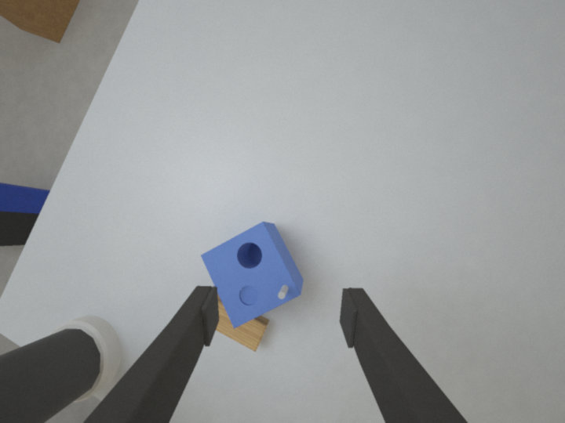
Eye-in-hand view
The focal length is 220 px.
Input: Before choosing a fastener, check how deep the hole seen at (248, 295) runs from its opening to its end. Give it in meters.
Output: 0.003
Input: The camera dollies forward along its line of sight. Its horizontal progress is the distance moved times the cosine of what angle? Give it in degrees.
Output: 81
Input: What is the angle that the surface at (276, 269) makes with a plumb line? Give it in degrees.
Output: 90
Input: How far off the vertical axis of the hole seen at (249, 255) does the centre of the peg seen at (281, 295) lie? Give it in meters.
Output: 0.042
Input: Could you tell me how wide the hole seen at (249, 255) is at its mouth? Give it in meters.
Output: 0.023
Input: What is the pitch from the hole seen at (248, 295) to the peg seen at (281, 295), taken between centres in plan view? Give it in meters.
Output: 0.033
